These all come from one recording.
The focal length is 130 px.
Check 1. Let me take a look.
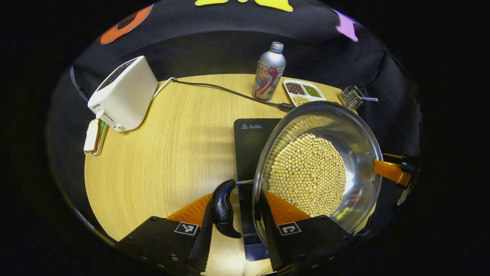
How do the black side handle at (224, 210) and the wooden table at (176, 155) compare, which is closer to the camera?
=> The black side handle sits closer.
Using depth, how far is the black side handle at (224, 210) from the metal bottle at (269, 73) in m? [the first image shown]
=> My estimate is 0.291 m.
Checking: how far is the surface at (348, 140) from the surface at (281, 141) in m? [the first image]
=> Looks like 0.148 m.
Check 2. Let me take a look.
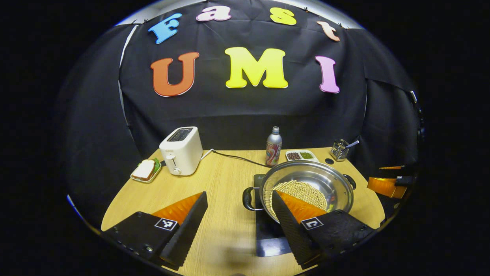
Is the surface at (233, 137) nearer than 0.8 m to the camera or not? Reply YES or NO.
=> YES
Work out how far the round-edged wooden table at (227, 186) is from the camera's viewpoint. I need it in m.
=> It's 0.378 m away.
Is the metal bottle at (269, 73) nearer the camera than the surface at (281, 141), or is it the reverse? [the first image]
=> That's the surface at (281, 141).
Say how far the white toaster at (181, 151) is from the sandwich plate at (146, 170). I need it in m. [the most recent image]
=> About 0.216 m, straight-line.
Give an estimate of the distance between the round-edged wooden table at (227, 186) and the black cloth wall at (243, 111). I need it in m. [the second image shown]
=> Straight line: 0.398 m.
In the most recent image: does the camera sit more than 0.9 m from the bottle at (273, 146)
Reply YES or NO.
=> NO
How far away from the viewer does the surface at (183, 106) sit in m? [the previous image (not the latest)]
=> Around 0.317 m.
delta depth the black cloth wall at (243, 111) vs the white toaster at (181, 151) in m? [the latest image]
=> Roughly 0.230 m farther from the camera.
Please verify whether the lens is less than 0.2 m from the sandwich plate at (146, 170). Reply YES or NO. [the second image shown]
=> NO
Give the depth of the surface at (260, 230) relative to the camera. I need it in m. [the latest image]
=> Approximately 0.219 m.
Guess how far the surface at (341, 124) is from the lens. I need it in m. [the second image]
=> The camera is 0.674 m from the surface at (341, 124).
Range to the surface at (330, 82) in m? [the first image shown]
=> About 0.457 m from the camera.
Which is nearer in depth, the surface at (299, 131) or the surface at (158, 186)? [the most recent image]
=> That would be the surface at (158, 186).
